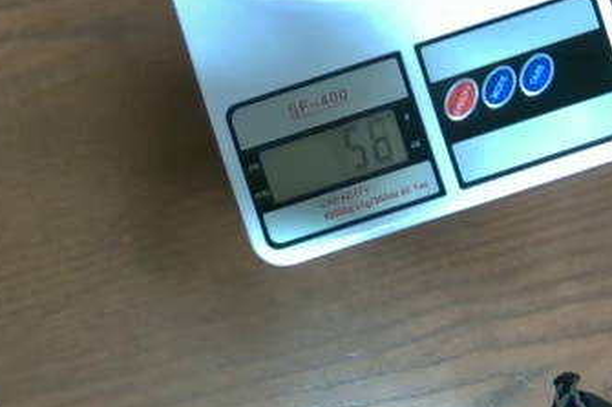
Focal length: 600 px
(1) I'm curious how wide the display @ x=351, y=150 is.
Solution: 2.0 centimeters
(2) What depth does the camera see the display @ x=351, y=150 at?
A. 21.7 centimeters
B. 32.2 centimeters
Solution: A
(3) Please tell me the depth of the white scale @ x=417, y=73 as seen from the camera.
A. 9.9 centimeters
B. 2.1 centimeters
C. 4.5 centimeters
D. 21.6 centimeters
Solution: D
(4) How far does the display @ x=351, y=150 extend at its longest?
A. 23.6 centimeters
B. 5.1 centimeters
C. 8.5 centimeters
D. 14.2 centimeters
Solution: B
